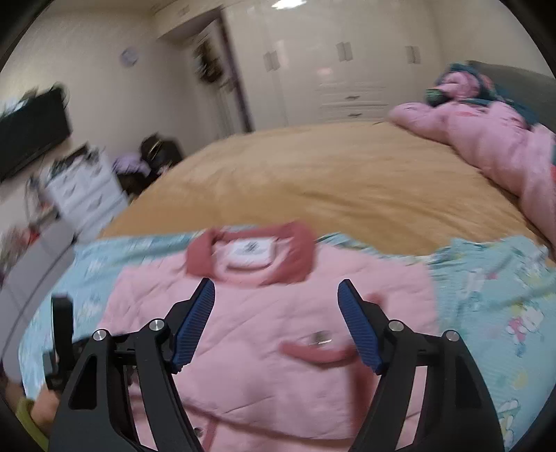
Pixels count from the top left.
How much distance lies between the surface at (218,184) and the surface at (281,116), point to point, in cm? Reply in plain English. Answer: Straight-line distance, the surface at (218,184) to the surface at (281,116): 187.2 cm.
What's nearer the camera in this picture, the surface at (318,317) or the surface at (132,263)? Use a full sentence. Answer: Between the surface at (318,317) and the surface at (132,263), the one more in the foreground is the surface at (318,317).
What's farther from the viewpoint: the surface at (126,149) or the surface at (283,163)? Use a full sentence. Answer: Between the surface at (126,149) and the surface at (283,163), the one lying at greater depth is the surface at (126,149).
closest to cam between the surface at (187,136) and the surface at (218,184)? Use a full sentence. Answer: Weighing the surface at (187,136) against the surface at (218,184) for camera distance, the nearer is the surface at (218,184).
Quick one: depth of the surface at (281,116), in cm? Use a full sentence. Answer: From where the picture was taken, the surface at (281,116) is about 222.1 cm away.
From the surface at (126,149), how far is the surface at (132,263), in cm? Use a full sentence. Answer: The straight-line distance between the surface at (126,149) and the surface at (132,263) is 191.6 cm.
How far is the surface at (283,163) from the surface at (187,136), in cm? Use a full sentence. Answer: From the surface at (283,163) to the surface at (187,136) it is 248.0 cm.
